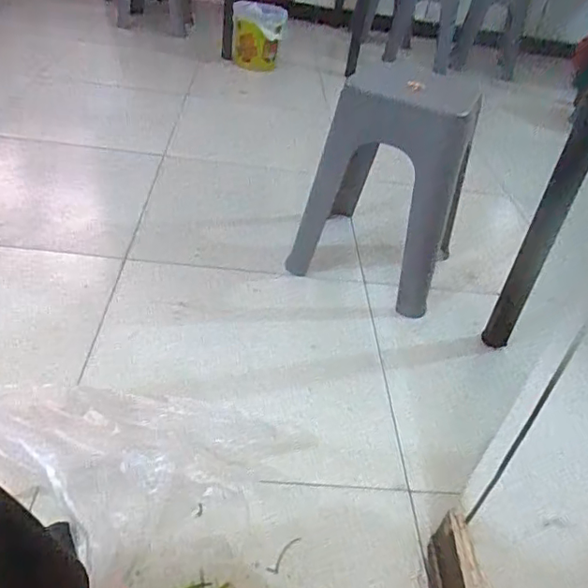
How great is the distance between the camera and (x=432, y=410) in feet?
3.637

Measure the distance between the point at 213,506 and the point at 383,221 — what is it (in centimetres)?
101.2

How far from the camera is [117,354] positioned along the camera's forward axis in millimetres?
1149

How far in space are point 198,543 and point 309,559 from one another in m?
0.167

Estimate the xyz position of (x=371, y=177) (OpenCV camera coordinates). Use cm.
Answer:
(21.9, -33.1, 157.3)

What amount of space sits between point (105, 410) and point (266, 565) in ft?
1.066

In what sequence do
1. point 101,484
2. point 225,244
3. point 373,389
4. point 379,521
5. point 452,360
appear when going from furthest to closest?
point 225,244 > point 452,360 > point 373,389 > point 379,521 > point 101,484

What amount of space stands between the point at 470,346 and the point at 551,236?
306mm

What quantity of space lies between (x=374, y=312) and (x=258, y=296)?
286mm

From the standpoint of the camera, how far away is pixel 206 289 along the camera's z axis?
4.119ft

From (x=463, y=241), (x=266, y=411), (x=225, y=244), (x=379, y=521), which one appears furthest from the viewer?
(x=463, y=241)

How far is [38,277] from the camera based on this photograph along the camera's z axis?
121.9 cm

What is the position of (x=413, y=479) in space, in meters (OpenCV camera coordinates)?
(0.208, 0.323, 0.965)

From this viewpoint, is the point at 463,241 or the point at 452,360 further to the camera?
the point at 463,241

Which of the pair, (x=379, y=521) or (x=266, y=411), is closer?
(x=379, y=521)

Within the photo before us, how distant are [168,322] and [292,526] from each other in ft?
1.740

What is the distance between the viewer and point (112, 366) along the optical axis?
112.9 cm

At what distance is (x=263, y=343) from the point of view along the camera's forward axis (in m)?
1.171

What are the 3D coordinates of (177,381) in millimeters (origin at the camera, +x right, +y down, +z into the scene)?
(-234, 176, 1112)

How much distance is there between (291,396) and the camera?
3.480 feet

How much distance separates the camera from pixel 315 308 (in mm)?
1286

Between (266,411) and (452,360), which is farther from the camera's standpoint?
(452,360)

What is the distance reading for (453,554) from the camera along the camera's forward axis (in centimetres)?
79.5
